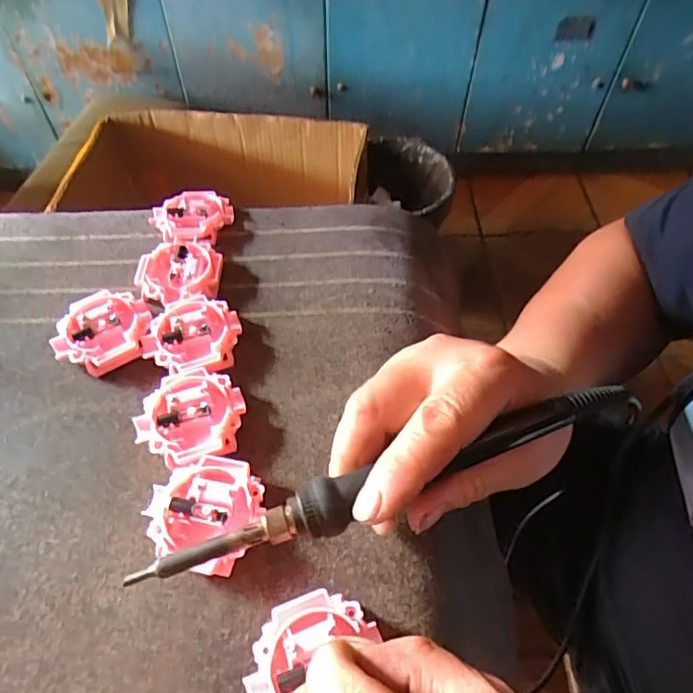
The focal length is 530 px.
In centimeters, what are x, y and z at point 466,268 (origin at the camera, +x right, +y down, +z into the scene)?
(29.5, -19.0, 130.5)

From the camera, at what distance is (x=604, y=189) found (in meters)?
1.479

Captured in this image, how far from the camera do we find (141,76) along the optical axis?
3.913 ft

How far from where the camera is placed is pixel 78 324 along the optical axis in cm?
31.1

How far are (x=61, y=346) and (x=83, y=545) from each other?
0.117 meters

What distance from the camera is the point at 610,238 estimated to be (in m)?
0.381

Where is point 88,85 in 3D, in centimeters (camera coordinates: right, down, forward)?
(-58.6, -59.2, 120.8)

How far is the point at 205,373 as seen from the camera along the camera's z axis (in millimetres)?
292

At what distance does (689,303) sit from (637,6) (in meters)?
1.180

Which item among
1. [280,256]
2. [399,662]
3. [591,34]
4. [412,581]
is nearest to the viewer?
[399,662]

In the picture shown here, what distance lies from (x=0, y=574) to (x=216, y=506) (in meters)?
0.103

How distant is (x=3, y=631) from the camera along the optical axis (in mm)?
231

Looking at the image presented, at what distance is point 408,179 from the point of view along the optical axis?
116.4 centimetres

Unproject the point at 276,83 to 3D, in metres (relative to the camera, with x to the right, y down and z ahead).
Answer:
(-0.152, -0.569, 1.150)

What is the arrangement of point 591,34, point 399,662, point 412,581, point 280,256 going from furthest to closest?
point 591,34
point 280,256
point 412,581
point 399,662

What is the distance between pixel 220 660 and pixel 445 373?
0.153m

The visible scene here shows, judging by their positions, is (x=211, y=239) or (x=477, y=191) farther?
(x=477, y=191)

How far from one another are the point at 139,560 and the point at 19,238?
257 millimetres

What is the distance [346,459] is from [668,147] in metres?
1.574

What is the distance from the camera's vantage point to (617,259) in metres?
0.361

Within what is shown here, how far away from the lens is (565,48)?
1.236 meters

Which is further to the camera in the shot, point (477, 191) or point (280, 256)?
point (477, 191)

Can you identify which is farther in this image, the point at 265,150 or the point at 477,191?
the point at 477,191
